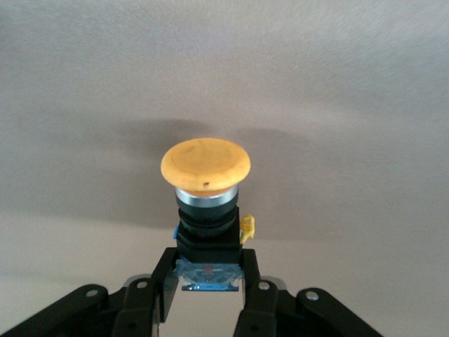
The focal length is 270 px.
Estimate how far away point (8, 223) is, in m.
0.211
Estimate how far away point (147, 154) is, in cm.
17.9
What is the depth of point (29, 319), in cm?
9.4
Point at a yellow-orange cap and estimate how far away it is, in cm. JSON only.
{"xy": [203, 166], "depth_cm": 11.2}
